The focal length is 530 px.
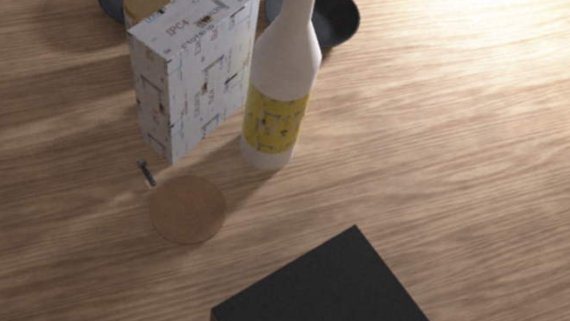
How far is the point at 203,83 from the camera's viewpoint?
0.63 metres

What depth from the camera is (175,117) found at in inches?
24.51

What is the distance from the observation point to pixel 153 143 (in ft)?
2.29

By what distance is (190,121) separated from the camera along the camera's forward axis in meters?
0.66

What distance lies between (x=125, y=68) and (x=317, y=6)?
339 mm

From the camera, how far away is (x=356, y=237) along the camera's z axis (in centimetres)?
59.2

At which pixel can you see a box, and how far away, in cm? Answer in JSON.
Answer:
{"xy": [318, 313], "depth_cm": 54.0}

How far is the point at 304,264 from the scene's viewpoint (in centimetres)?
56.6

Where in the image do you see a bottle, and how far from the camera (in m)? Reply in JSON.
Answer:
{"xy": [282, 73], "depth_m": 0.559}

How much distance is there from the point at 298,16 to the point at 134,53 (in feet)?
0.61

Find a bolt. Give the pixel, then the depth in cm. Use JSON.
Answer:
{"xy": [146, 171], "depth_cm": 67.8}

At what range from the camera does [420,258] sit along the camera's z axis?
68.2 cm

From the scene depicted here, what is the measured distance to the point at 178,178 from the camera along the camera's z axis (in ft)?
2.25

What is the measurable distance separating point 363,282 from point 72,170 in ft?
1.28

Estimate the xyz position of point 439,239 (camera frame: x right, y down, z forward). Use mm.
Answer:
(200, 103, 701)

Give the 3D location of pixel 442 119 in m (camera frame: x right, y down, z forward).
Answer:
(0.238, -0.062, 0.812)
